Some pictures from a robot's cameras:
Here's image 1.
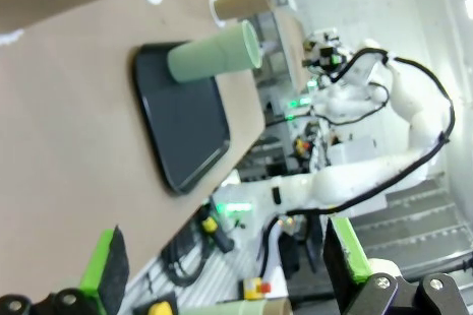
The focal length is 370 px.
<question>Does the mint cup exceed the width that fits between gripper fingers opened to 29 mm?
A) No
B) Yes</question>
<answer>B)</answer>
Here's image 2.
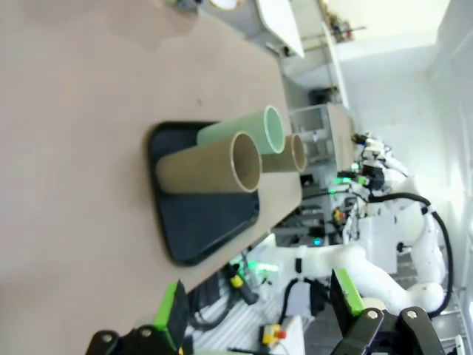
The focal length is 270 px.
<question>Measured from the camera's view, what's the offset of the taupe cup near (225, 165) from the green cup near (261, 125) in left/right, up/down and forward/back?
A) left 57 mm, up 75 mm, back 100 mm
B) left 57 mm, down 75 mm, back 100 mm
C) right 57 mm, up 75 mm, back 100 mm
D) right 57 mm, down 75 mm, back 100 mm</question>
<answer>B)</answer>
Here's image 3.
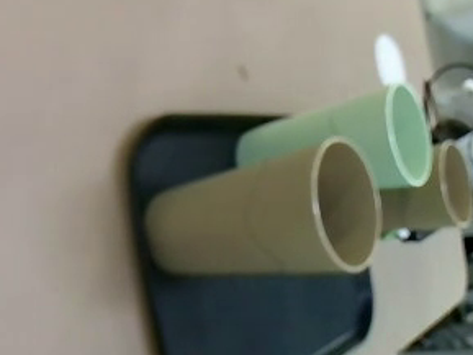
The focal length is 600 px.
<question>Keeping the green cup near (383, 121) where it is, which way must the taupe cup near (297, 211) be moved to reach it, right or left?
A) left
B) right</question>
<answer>B)</answer>
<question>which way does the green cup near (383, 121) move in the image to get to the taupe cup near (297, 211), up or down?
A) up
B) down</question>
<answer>B)</answer>
